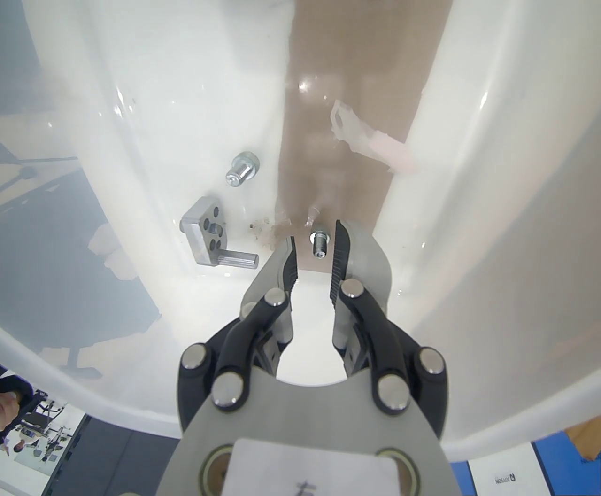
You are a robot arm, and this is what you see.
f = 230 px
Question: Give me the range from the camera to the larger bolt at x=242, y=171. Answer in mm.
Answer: 107 mm

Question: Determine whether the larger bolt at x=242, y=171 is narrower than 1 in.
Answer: Yes

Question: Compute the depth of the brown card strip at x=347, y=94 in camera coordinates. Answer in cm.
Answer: 9.5 cm

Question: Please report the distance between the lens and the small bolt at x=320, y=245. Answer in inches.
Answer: 5.3 in

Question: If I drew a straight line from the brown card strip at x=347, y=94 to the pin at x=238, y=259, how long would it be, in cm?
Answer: 10.8 cm

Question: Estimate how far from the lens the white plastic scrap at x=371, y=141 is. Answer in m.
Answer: 0.107 m

